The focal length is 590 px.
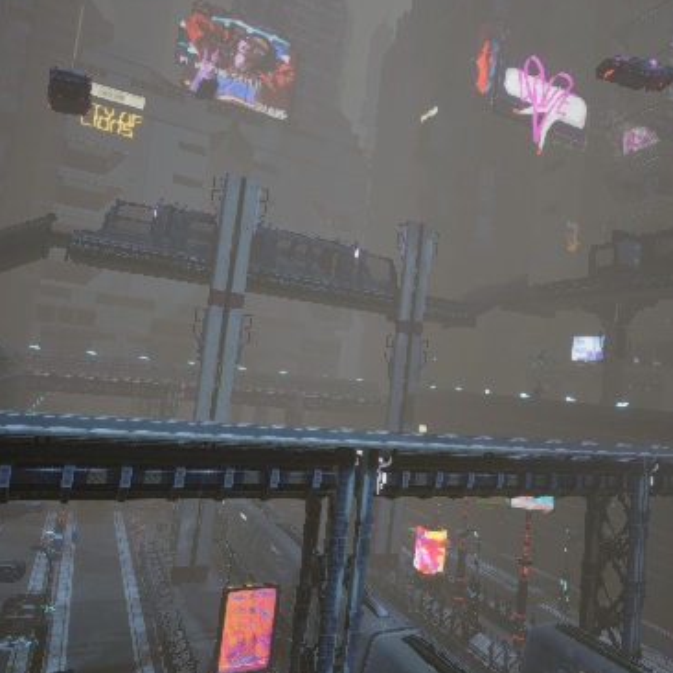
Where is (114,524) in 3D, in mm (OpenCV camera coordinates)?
(-17990, 15943, 54026)

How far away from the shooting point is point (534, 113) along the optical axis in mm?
66062

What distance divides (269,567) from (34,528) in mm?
24079

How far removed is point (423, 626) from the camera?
3562cm

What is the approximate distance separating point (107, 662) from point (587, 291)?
40.6m

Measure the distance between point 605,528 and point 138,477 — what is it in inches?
1429

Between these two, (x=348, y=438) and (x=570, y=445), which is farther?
(x=570, y=445)

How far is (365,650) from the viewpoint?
2219 centimetres

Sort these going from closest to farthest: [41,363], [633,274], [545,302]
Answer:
[633,274], [545,302], [41,363]

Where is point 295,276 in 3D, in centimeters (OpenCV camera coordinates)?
(-260, -442, 4456)

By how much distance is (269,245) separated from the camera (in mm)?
43913

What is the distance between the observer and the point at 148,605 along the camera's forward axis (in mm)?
36608

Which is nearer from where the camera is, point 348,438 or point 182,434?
point 182,434

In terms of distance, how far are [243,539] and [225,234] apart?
71.0ft

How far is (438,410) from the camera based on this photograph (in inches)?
2565

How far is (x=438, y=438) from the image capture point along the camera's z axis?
2327 centimetres

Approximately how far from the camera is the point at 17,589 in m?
38.5

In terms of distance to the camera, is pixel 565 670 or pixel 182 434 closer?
pixel 182 434

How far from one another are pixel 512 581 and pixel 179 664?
25529 millimetres

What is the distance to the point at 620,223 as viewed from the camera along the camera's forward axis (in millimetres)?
62762

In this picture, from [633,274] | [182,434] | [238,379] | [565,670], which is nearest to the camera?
[182,434]

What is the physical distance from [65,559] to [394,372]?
26.0 meters

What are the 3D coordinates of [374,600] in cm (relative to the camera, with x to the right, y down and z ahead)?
(176, 1083, 2430)
